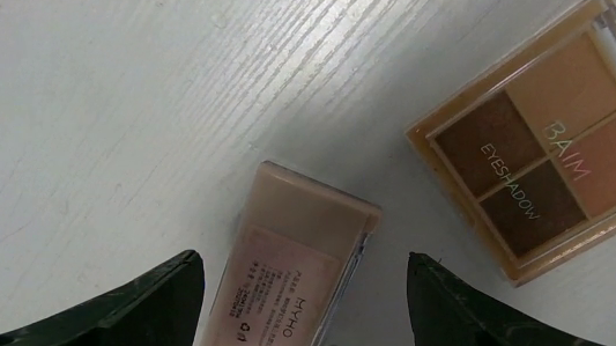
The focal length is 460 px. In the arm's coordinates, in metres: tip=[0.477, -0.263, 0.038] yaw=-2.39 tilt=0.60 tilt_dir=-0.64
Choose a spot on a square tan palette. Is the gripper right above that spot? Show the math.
Square tan palette: at (561, 148)
Where the gripper would land: (310, 245)
Gap right in the picture ~ 0.080 m
Gap up in the picture ~ 0.036 m
Picture right, in the arm's axes = (cos(yaw), sin(yaw)) = (cos(-2.39), sin(-2.39)) = (-0.731, -0.683)
Picture up, in the arm's axes = (-sin(yaw), cos(yaw)) = (0.683, -0.731)
Move = gap right * picture right + gap up * picture up = 0.080 * (-0.731, -0.683) + 0.036 * (0.683, -0.731) = (-0.034, -0.081) m
New position = tip + move = (0.477, -0.263) + (-0.034, -0.081) = (0.443, -0.344) m
Length of the move = sqrt((-0.034)**2 + (-0.081)**2) = 0.088 m
Lined up (within 0.02 m)? 0.088 >= 0.02, so no
